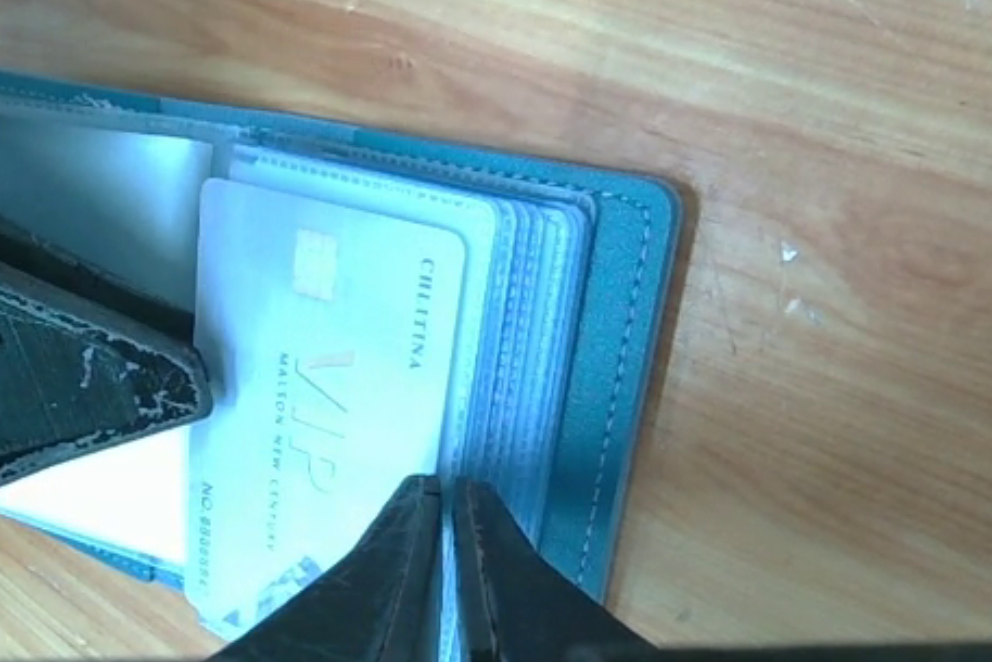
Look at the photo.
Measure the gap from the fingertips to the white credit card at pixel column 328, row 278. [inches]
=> The gap is 1.6 inches.
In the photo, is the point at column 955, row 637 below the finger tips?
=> Yes.
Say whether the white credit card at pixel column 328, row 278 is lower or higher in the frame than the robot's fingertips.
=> In the frame, the white credit card at pixel column 328, row 278 appears higher than the robot's fingertips.
